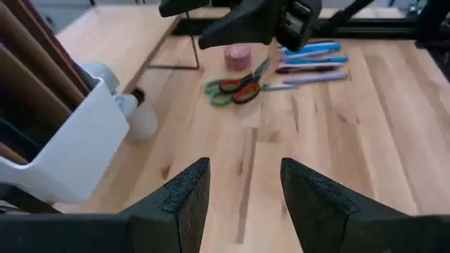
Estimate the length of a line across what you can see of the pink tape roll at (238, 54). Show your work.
Physical size: about 5.8 cm
Opposite edges: (224, 57), (250, 57)
Apparent size = 250 - 224 = 26 px
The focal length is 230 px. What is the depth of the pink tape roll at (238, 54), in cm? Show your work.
Depth = focal length * physical size / apparent size = 230 * 5.8 / 26 = 51.3 cm
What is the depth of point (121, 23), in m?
0.42
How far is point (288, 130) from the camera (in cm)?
40.4
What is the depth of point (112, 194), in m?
0.35
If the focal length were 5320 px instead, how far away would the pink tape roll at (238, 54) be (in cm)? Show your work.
Depth = focal length * physical size / apparent size = 5320 * 5.8 / 26 = 1186.8 cm
